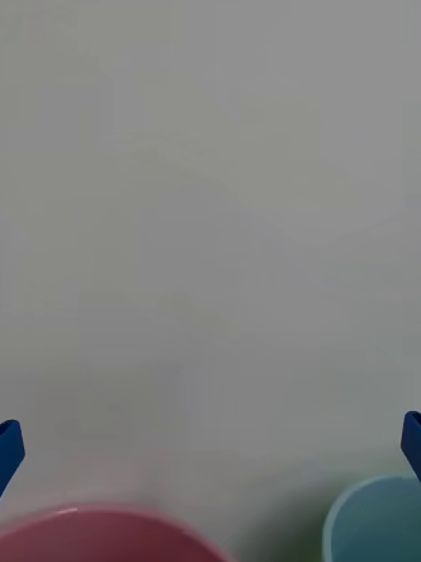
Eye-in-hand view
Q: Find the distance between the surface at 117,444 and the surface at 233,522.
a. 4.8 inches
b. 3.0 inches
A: a
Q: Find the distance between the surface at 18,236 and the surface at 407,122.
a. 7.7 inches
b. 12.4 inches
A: a
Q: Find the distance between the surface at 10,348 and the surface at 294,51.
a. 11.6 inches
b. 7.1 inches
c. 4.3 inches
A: b
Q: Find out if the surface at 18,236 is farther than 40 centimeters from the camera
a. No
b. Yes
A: a
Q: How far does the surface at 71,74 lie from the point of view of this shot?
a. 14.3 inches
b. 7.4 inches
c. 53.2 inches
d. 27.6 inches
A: b
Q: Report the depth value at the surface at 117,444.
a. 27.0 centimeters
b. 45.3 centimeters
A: a
